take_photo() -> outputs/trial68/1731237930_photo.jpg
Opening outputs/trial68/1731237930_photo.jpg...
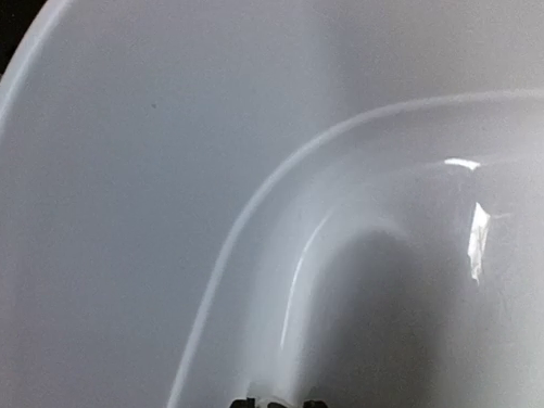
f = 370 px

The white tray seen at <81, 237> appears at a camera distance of 0.104 meters.
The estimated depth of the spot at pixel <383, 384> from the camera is 0.096 meters.
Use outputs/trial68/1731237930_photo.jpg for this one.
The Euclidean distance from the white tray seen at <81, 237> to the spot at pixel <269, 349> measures 0.068 meters.
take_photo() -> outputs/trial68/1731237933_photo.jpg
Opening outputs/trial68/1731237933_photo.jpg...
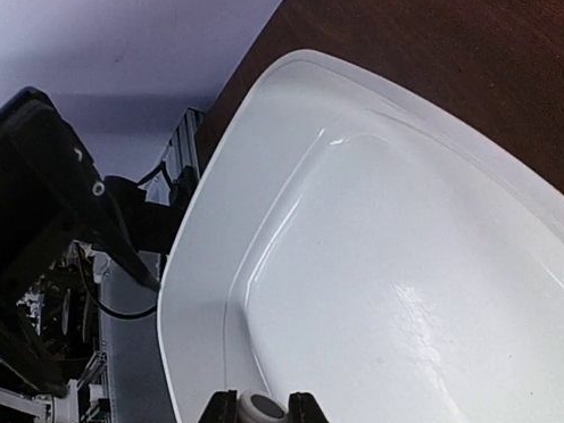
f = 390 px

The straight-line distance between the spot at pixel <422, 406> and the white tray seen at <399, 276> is 0.081 meters.
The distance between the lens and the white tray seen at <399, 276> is 0.232 meters.
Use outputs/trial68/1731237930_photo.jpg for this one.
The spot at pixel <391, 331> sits 0.100 meters from the camera.
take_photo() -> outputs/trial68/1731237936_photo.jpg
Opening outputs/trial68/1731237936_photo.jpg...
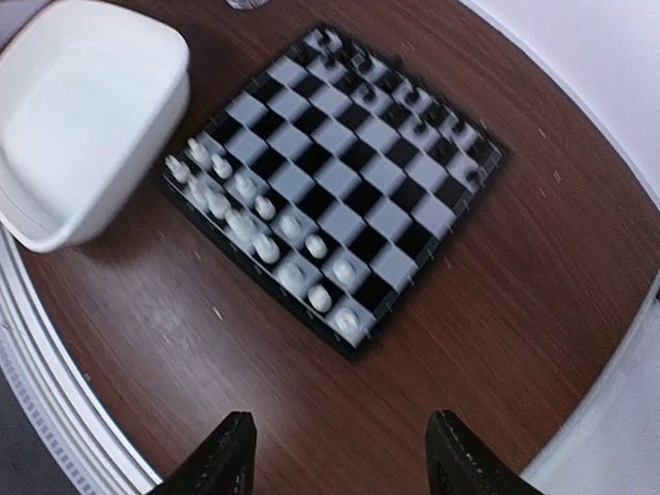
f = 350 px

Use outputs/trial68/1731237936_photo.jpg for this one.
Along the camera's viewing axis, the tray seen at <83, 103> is 0.363 meters out.
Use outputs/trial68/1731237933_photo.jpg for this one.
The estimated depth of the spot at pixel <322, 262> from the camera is 0.290 meters.
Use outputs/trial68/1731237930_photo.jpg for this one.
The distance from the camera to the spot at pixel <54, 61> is 0.108 meters.
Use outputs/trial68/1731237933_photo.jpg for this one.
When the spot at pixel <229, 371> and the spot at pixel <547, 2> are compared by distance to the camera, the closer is the spot at pixel <547, 2>.
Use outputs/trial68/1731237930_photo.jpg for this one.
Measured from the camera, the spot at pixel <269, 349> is 0.105 meters away.
